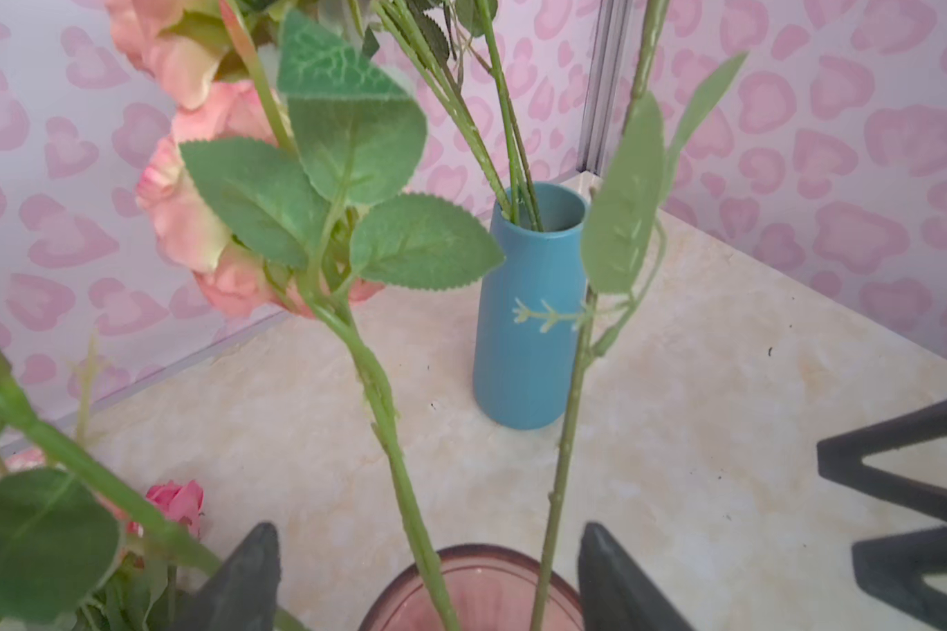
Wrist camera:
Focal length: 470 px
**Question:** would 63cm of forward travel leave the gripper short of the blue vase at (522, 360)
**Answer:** No

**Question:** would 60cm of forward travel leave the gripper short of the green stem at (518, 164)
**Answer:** No

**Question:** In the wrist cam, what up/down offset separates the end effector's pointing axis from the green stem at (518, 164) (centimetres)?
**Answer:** 0.7 up

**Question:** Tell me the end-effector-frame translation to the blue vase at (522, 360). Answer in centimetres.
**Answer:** 8.6 right; 14.3 down; 26.2 forward

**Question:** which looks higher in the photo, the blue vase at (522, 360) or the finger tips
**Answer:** The blue vase at (522, 360)

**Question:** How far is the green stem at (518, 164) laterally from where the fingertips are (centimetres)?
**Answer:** 7.4 right

